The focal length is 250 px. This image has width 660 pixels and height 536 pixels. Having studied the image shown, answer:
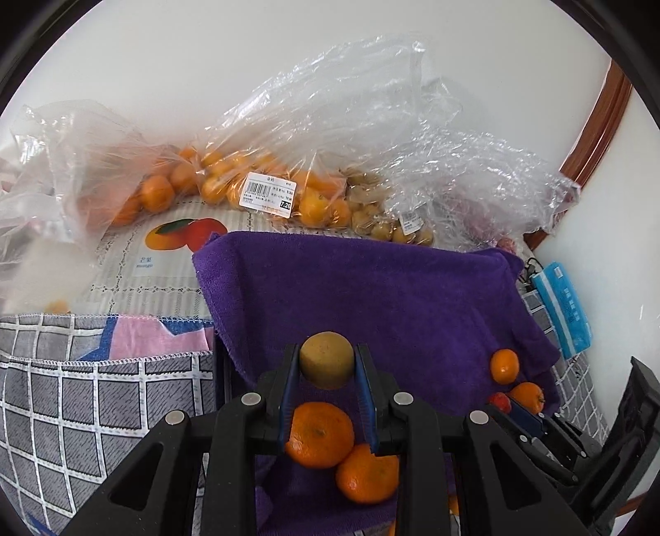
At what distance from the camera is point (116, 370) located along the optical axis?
125mm

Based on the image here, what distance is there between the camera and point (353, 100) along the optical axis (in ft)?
0.678

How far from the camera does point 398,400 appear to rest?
7.6cm

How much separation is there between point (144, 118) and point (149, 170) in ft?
0.327

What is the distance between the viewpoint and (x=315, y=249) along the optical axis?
7.92 inches

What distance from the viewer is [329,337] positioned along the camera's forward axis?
0.112 m

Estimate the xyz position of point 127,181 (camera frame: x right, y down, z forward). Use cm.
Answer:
(-15.8, -8.4, 14.2)

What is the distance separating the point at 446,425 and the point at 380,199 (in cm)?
22.9

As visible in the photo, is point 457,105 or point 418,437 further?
point 457,105

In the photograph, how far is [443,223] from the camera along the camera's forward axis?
0.265 meters

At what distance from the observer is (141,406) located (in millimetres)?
120

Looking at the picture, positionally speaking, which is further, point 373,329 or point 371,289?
point 371,289

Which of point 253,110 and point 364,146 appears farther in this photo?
point 364,146

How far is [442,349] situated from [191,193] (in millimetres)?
304

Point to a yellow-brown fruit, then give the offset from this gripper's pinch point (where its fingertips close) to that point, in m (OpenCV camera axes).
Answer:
(325, 358), offset (0.000, -0.004, -0.026)

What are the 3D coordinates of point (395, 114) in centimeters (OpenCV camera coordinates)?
(7.8, -19.4, 23.0)

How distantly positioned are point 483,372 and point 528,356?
83 mm

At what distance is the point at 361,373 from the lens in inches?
3.77
